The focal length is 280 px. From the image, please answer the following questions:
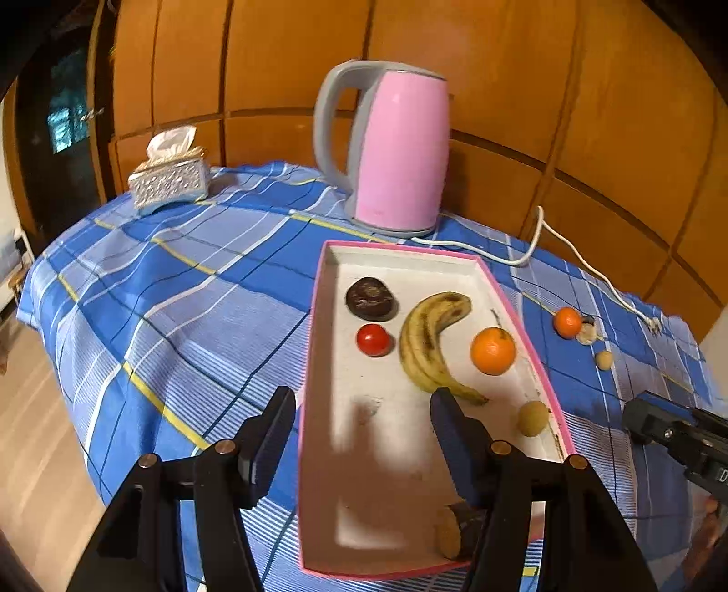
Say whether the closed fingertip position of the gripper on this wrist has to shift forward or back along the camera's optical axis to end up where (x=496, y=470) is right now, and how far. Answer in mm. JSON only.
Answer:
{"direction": "back", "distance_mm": 65}

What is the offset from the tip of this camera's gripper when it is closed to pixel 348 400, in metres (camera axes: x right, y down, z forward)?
(-0.009, 0.025, 0.064)

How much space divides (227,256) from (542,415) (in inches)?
14.68

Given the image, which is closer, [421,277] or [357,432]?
[357,432]

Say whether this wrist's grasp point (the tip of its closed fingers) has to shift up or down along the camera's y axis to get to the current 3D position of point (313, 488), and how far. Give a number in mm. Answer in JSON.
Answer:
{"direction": "down", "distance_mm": 69}

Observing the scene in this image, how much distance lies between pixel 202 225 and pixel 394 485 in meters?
0.436

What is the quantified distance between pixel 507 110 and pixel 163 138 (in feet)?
2.129

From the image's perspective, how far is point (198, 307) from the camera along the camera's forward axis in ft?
0.802

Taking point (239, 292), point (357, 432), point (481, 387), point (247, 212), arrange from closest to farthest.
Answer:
point (357, 432)
point (481, 387)
point (239, 292)
point (247, 212)

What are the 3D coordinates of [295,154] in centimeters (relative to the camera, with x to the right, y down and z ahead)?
(-15.5, -37.8, 55.7)

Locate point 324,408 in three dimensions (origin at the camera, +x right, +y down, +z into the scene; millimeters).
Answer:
(-26, 63, 186)

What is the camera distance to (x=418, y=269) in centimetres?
32.0

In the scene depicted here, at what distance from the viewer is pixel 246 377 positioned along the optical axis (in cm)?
19.7

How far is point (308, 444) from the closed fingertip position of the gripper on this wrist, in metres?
0.058

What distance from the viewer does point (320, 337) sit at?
22.3cm

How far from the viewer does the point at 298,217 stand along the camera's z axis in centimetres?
38.7

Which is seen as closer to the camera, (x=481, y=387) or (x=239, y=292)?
(x=481, y=387)

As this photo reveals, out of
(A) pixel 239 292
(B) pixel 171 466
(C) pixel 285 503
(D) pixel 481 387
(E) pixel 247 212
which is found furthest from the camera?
(E) pixel 247 212

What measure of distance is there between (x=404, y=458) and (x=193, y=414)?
0.151 m

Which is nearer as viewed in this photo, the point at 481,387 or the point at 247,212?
the point at 481,387

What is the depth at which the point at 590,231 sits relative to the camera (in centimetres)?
40.5

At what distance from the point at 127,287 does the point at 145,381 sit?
6.80 inches

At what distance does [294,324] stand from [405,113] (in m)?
0.274

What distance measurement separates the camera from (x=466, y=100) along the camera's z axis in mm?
358

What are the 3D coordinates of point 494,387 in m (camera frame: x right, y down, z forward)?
(0.113, 0.060, 0.213)

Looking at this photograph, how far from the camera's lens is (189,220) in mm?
390

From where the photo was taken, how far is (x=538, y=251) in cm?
44.3
